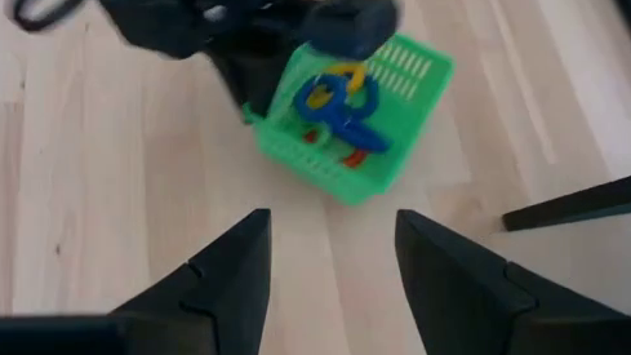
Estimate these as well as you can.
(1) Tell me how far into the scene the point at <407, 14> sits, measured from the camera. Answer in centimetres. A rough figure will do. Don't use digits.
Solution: forty-three centimetres
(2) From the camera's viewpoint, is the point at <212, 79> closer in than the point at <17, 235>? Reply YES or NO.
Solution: NO
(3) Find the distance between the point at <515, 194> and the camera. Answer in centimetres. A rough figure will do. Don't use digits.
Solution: thirty-nine centimetres
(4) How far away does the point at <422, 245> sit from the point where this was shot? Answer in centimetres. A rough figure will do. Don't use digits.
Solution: nine centimetres
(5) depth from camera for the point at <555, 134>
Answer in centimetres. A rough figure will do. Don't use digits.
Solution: forty-one centimetres
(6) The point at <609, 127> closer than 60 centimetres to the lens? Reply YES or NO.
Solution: YES
